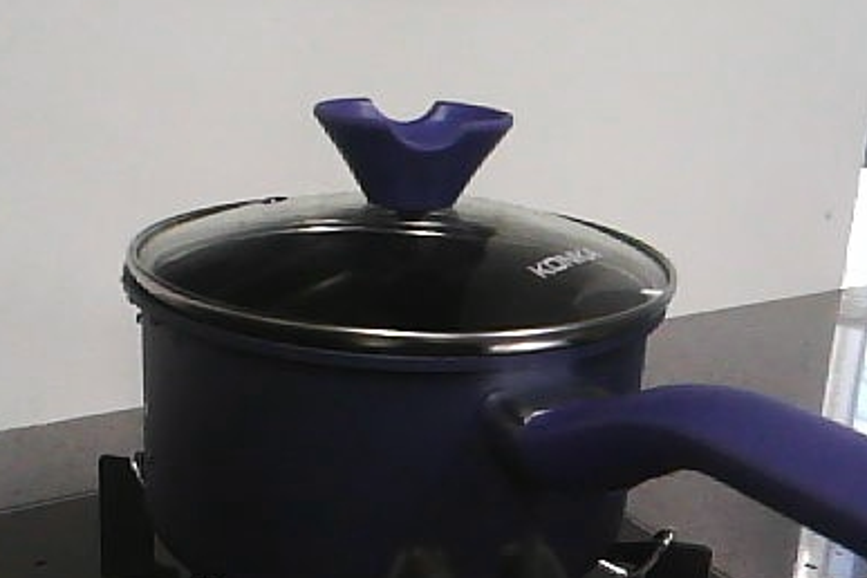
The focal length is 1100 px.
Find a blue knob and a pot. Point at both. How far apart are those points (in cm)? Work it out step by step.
Blue knob: pixel (413, 146), depth ≈ 33.0 cm
Pot: pixel (346, 451), depth ≈ 28.1 cm
Offset in the image plane ≈ 8.6 cm
Depth offset = 33.0 - 28.1 = 4.9 cm
Straight-line distance = √(offset in the image plane² + depth offset²) = √(8.6² + 4.9²) = 9.9 cm
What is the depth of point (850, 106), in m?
0.865
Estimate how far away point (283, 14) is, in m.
0.583
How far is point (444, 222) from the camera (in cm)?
34.2
